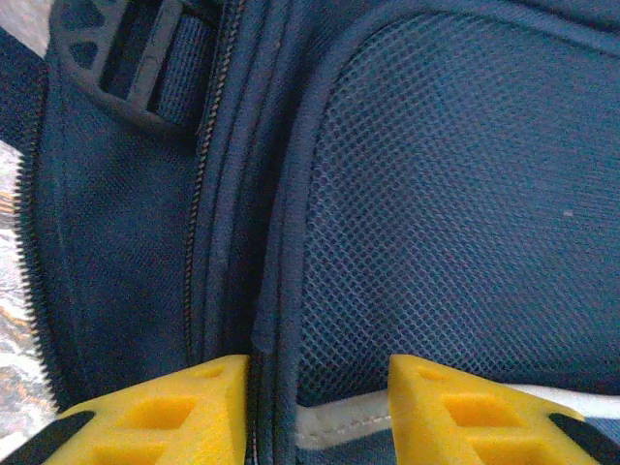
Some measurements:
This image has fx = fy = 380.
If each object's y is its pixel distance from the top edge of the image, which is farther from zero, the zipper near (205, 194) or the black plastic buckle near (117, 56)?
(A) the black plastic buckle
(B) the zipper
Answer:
B
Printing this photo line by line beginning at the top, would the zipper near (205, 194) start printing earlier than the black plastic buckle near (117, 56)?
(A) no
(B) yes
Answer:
A
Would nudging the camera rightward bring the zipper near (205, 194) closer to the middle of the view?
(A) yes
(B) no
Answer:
B
